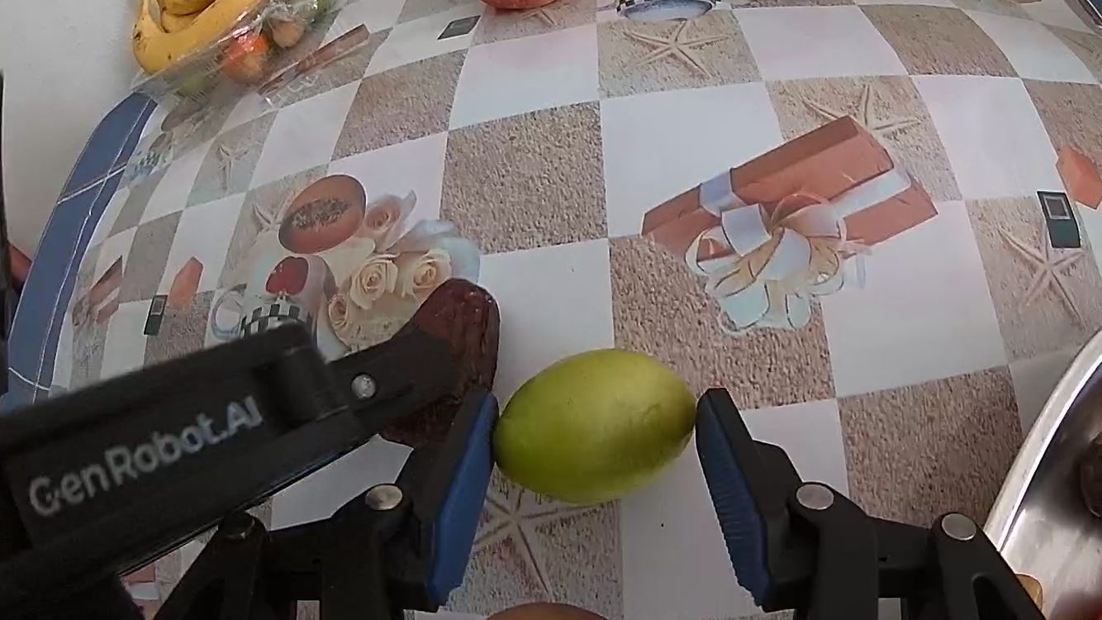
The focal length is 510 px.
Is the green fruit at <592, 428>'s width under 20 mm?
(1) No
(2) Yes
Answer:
(1) No
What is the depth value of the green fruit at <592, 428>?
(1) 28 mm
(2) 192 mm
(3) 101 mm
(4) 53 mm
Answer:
(3) 101 mm
